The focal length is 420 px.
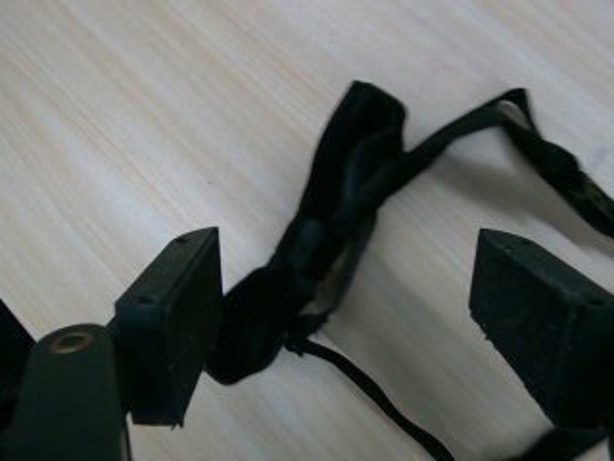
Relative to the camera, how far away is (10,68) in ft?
0.59

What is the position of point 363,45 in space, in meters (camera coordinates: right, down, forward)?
(0.021, -0.069, 0.154)

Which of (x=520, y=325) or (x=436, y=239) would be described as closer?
(x=520, y=325)

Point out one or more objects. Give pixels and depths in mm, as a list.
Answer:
- small buckle (588, 193): 124 mm
- black fabric strap (363, 145): 122 mm

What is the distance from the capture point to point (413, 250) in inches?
5.70

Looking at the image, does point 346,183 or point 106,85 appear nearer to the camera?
point 346,183

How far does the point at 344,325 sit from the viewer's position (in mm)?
147

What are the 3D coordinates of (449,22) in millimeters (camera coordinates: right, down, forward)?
(52, -75, 149)

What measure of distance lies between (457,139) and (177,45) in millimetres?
116

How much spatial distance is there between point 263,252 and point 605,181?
0.12 meters

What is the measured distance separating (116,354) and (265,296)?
0.193 ft

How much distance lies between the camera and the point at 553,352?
0.07m

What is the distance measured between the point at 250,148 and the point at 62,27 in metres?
0.10

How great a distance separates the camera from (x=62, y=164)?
6.82 inches

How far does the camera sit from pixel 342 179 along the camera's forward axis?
4.76 inches

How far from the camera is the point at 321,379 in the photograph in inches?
5.79

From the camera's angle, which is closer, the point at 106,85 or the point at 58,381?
the point at 58,381

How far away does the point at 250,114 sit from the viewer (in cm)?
16.0
